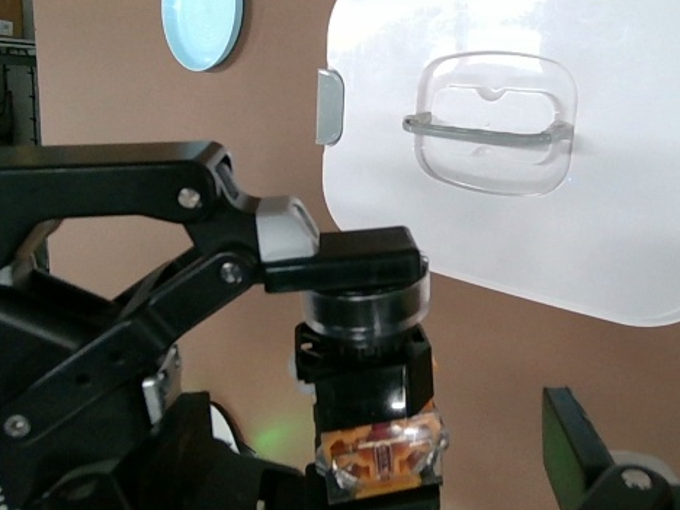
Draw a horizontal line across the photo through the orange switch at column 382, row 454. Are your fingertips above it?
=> Yes.
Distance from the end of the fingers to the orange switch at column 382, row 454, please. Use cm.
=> It's 3.9 cm.
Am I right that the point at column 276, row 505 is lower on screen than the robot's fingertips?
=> Yes.
